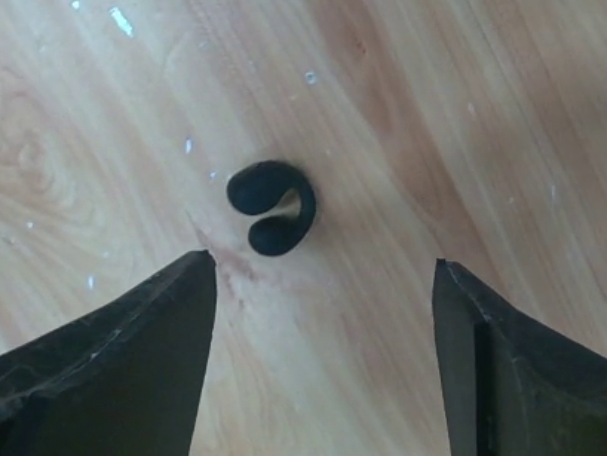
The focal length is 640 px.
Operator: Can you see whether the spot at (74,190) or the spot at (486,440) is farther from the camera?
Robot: spot at (74,190)
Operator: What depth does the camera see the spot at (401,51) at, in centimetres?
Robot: 16.8
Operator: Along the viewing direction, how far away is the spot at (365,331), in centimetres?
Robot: 19.4
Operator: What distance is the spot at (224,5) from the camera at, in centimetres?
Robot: 17.0
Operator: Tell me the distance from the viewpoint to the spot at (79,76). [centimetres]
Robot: 18.2
